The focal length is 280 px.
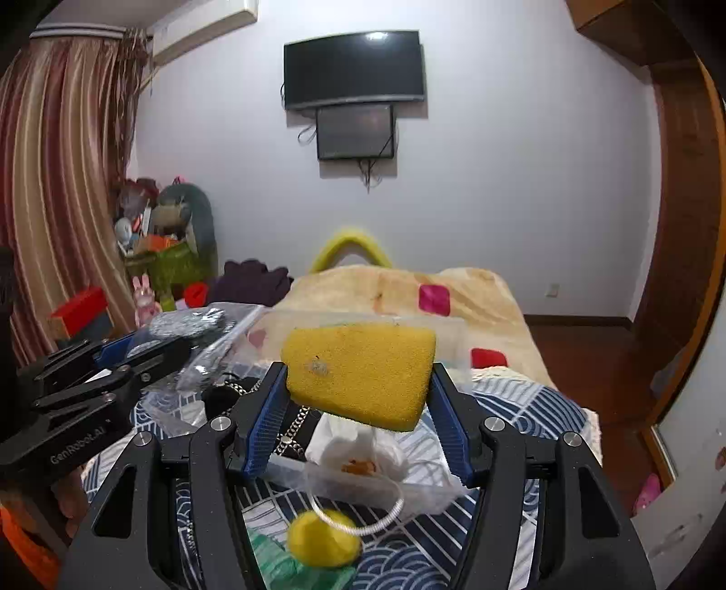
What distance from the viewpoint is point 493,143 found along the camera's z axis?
3.805 ft

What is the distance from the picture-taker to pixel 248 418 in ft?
0.251

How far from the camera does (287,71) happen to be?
1.090 m

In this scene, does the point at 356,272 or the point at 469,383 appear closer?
the point at 469,383

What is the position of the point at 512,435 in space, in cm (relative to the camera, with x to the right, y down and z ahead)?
(4.5, 3.8, 6.5)

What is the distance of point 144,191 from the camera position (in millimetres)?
1371

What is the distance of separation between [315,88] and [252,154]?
1.738ft

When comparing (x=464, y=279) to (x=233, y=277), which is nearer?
(x=464, y=279)

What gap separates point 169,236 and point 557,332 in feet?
8.395

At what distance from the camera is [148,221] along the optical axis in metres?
1.373

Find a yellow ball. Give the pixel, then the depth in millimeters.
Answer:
(322, 537), 128 millimeters

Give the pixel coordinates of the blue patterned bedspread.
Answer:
(512,408)

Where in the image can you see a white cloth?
(354, 449)

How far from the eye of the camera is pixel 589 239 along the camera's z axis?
124.5 cm

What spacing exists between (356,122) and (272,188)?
607 mm

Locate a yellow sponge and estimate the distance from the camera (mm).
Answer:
(358, 368), 104 mm

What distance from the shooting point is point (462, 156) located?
1.231 meters

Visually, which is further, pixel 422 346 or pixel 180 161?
pixel 180 161

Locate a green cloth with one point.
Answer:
[282, 563]

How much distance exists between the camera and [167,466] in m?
0.057

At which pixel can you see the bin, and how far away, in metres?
[421, 492], 0.125 metres

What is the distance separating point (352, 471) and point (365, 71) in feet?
5.060

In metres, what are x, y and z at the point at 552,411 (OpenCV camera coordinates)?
(0.187, 0.105, 0.202)
